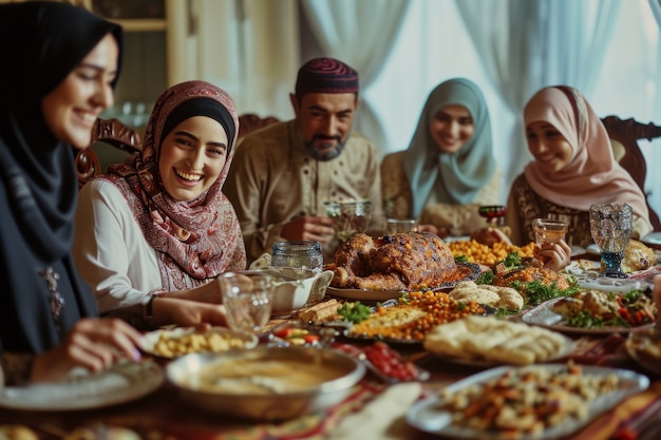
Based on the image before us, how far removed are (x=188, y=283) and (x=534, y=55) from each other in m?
3.87

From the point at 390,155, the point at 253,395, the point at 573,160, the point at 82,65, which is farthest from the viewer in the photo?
the point at 390,155

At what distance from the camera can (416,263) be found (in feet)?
8.58

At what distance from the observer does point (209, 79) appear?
666 cm

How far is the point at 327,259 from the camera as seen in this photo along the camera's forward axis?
13.2 ft

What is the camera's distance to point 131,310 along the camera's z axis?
2.23 metres

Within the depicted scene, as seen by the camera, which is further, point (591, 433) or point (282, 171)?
point (282, 171)

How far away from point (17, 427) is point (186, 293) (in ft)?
3.26

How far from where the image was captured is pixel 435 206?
16.8ft

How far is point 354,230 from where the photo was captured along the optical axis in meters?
3.35

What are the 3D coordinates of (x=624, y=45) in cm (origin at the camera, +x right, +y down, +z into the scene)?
(198, -117, 546)

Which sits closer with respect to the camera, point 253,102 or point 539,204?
point 539,204

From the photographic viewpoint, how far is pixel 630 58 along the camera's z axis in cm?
543

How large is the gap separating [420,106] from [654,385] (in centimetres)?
495

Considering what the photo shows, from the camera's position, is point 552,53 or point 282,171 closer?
point 282,171

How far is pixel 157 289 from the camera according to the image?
2.51 m

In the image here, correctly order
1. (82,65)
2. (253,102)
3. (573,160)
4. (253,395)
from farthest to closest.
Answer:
(253,102) → (573,160) → (82,65) → (253,395)

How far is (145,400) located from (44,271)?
50cm

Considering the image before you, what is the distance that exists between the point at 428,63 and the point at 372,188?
164 centimetres

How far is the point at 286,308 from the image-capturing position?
220 cm

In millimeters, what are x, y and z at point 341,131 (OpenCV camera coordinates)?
(65, -524, 4781)

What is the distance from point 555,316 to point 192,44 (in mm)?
5075

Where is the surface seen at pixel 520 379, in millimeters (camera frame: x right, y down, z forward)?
(352, 296, 1505)
